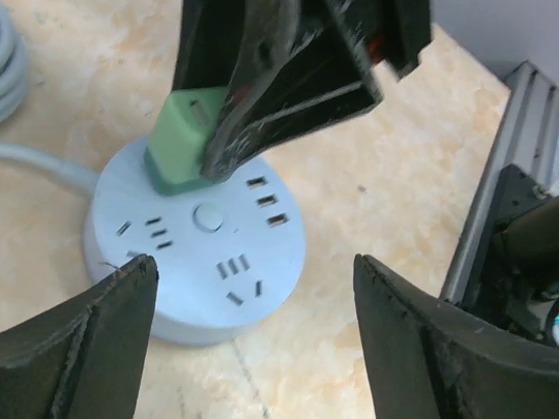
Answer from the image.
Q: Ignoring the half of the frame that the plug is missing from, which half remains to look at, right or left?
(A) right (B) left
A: B
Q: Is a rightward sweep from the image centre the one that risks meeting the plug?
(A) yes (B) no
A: B
